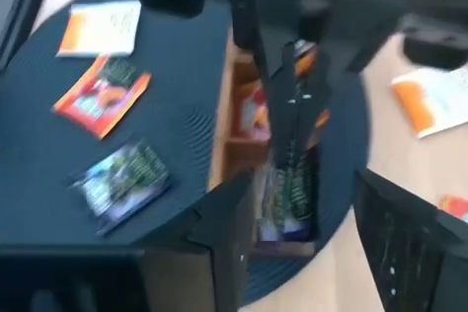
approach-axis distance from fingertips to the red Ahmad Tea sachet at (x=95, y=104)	8 inches
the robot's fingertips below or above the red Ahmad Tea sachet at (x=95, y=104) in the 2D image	below
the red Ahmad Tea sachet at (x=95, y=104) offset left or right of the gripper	left by 8 inches
